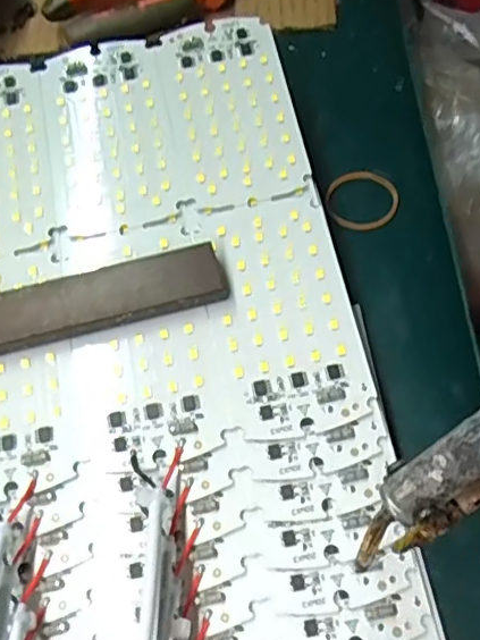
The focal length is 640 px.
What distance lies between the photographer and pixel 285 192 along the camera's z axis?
0.25 m

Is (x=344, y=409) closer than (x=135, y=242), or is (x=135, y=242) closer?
(x=344, y=409)

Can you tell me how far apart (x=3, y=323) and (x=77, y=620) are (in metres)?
0.10

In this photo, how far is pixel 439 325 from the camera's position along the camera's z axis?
0.837 ft

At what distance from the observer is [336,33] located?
33.8 cm

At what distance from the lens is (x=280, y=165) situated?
250mm

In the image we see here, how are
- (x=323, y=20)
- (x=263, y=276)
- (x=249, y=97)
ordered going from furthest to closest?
1. (x=323, y=20)
2. (x=249, y=97)
3. (x=263, y=276)

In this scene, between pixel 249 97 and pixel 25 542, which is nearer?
pixel 25 542

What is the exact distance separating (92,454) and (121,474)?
12mm

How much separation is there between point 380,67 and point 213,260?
0.534 ft

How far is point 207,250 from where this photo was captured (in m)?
0.23

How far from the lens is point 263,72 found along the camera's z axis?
0.27 m

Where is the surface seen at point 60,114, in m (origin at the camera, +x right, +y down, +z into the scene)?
(-0.073, -0.084, 0.264)

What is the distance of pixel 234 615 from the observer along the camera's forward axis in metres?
0.20

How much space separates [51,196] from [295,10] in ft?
0.59

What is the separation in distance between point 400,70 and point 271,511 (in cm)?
23.1

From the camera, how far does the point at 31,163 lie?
0.26 meters

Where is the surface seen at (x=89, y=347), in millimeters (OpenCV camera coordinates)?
(-53, 10, 226)

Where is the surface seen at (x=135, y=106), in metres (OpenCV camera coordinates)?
(-0.042, -0.087, 0.263)

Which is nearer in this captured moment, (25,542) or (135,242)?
(25,542)

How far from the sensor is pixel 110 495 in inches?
8.23

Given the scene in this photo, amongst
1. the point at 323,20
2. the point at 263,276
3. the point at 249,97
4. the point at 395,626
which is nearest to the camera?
the point at 395,626
